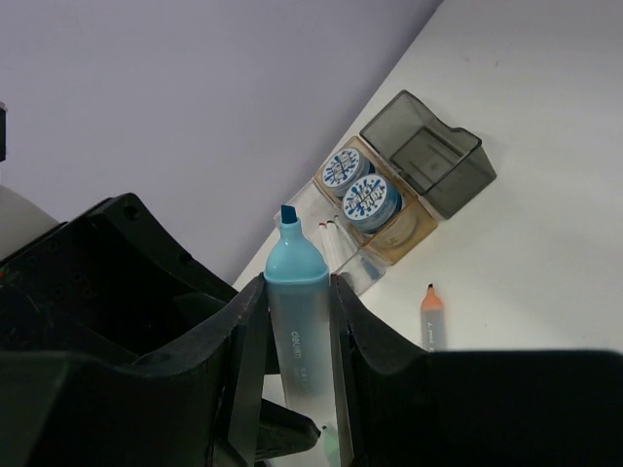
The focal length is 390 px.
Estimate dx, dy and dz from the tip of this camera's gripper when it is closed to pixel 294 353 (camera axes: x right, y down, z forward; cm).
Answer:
(-0.2, 2.7, 0.2)

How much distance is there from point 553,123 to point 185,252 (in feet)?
1.343

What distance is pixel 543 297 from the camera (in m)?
0.337

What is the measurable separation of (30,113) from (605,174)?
23.95 inches

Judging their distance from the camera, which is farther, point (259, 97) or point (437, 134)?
point (259, 97)

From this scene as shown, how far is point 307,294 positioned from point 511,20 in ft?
1.828

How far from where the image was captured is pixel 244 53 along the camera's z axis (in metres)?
0.533

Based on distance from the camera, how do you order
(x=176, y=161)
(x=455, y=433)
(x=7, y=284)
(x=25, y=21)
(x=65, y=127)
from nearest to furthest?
(x=455, y=433), (x=7, y=284), (x=25, y=21), (x=65, y=127), (x=176, y=161)

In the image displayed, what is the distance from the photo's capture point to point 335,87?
624mm

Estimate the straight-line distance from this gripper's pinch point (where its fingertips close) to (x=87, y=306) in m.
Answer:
0.085

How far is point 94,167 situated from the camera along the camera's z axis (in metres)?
0.495

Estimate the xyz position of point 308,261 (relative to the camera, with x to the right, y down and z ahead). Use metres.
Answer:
(-0.002, 0.009, 0.136)

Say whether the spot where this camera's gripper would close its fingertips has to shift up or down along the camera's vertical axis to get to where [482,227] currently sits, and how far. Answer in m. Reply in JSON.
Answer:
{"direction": "up", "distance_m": 0.029}

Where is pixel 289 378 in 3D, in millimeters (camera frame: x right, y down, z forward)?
(-10, 59, 158)

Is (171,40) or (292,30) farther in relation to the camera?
(292,30)

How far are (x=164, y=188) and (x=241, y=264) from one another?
0.188 m

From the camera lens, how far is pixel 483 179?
16.29 inches

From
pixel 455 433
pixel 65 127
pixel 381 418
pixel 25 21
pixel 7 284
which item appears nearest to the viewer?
pixel 455 433

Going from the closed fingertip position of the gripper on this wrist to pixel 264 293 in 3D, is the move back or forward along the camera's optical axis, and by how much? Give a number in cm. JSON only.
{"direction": "back", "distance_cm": 2.1}

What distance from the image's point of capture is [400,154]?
0.530 meters

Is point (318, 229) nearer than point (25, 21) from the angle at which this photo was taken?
No

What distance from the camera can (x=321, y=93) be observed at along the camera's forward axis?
617 millimetres

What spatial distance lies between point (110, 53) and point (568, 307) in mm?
553

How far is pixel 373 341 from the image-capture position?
8.4cm

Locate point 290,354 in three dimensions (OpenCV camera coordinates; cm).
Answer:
(-0.9, 4.7, 15.2)

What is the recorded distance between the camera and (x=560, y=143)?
39.1 cm

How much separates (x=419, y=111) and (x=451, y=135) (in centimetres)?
8.2
